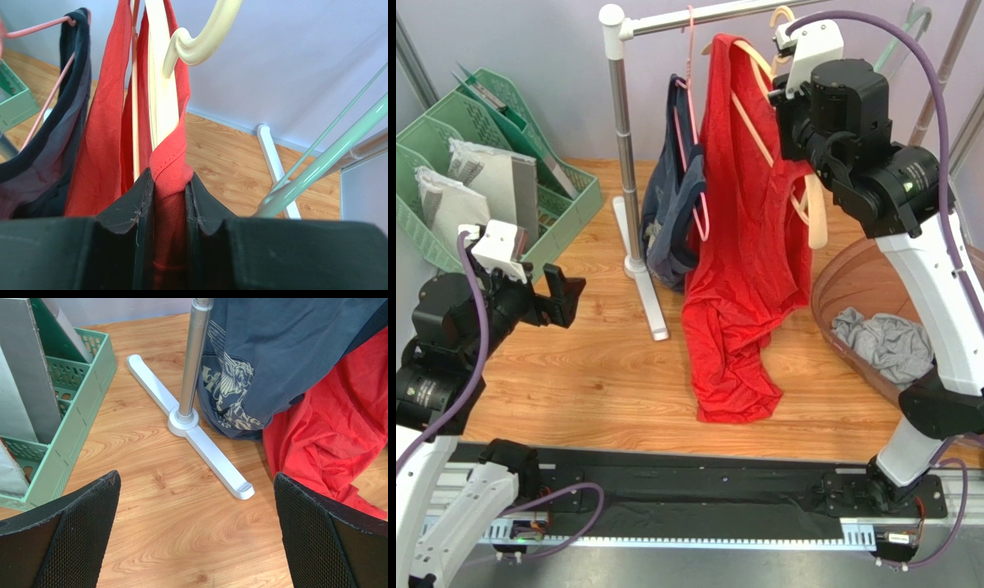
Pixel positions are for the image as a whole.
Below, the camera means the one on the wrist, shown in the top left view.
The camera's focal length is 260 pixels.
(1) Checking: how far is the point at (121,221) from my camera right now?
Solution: The camera is 7.4 cm from the point at (121,221).
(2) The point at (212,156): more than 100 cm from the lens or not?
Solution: no
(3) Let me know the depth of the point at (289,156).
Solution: About 74.0 cm from the camera.
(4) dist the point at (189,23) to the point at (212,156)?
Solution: ~32.2 cm
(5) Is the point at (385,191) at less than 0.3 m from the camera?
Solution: no
